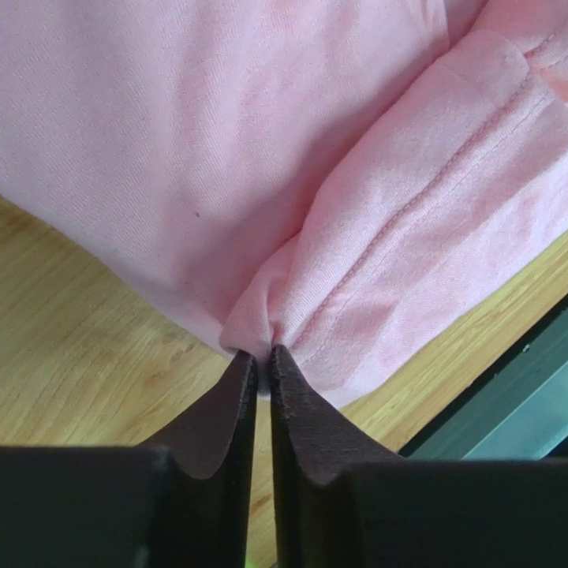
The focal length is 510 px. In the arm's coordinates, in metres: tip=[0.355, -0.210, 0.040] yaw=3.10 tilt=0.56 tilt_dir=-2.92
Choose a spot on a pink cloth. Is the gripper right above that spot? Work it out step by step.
Pink cloth: pixel (316, 160)
Going straight down, the gripper lands at: (236, 319)
Offset right in the picture ≈ 0.029 m
Offset up in the picture ≈ 0.044 m
Picture right, in the arm's axes = (cos(yaw), sin(yaw)) = (cos(3.10), sin(3.10)) = (-0.999, 0.042)
Picture up, in the arm's axes = (-sin(yaw), cos(yaw)) = (-0.042, -0.999)
Move = offset right × picture right + offset up × picture up = 0.029 × (-0.999, 0.042) + 0.044 × (-0.042, -0.999) = (-0.031, -0.043) m
New position = tip + move = (0.355, -0.210) + (-0.031, -0.043) = (0.324, -0.253) m
Distance to move = √((-0.031)² + (-0.043)²) = 0.053 m
Lined up (within 0.02 m)? 0.053 ≥ 0.02, so no
